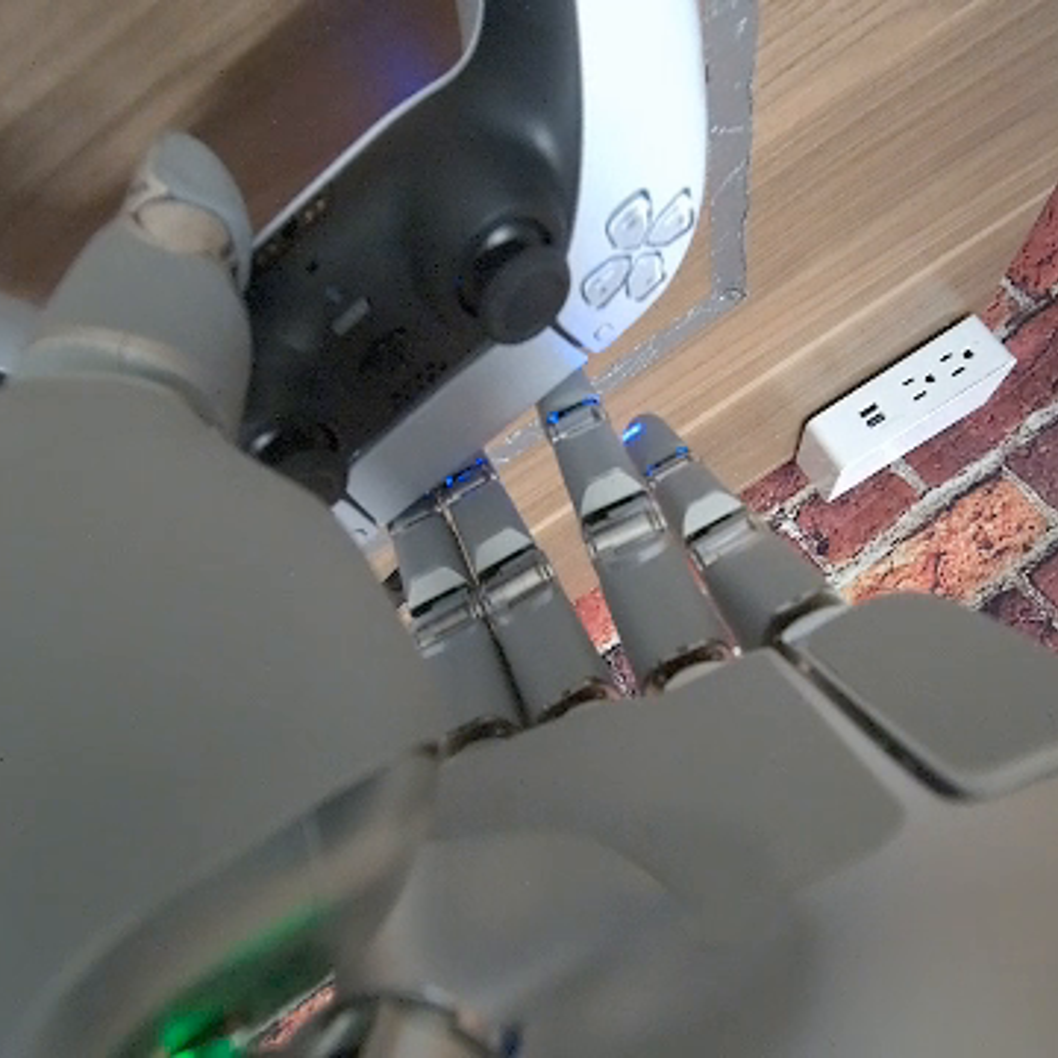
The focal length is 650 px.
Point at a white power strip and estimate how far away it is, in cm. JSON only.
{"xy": [936, 386], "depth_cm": 46.0}
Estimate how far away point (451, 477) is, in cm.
13.9
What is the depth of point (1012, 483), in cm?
49.8
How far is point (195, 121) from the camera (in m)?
0.147
